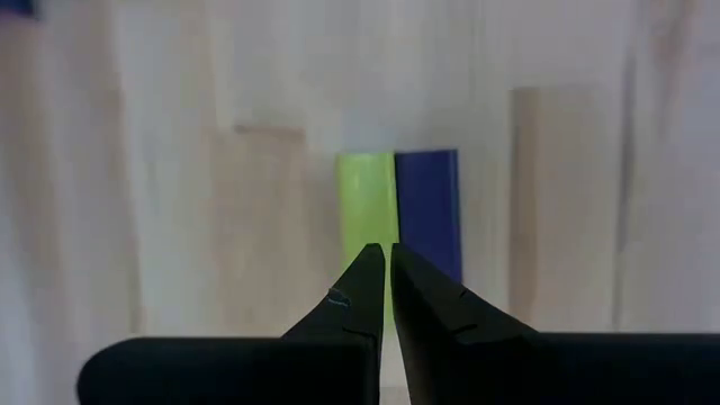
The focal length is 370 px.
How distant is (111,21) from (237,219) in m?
0.107

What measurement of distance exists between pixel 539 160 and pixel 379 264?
9.9 cm

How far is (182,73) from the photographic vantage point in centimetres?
16.5

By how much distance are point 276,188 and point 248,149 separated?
0.86 inches

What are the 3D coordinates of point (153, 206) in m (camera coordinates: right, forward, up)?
(-0.098, 0.175, -0.003)

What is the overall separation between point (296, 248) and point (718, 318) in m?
0.181

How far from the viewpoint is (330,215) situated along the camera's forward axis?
165 mm

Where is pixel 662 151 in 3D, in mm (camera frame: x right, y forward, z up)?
(122, 145, 20)

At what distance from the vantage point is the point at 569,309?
15.7 centimetres

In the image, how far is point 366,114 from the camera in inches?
6.19

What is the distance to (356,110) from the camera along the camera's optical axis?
6.21 inches

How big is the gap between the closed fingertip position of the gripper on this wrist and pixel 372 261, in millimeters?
19

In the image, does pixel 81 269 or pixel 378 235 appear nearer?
pixel 378 235

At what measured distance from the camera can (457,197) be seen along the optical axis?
153 millimetres

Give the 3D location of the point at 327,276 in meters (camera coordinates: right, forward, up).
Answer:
(-0.014, 0.169, -0.035)

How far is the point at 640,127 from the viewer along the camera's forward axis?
145 millimetres

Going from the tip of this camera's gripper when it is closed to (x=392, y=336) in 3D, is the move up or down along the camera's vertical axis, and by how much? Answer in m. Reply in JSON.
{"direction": "down", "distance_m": 0.044}

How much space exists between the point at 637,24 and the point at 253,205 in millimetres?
174

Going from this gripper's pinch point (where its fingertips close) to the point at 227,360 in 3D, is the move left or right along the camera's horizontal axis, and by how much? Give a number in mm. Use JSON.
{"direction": "left", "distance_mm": 23}

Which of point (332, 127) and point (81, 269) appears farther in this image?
point (81, 269)

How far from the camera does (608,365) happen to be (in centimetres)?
3.5

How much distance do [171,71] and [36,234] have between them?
4.41 inches

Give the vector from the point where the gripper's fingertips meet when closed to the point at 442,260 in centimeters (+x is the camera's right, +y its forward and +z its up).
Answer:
(2.5, 4.4, -0.7)

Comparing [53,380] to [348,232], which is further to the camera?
[53,380]

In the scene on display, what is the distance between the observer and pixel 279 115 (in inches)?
6.37

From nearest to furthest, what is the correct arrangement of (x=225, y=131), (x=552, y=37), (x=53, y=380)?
(x=552, y=37)
(x=225, y=131)
(x=53, y=380)

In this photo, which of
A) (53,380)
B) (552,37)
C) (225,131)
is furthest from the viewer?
(53,380)
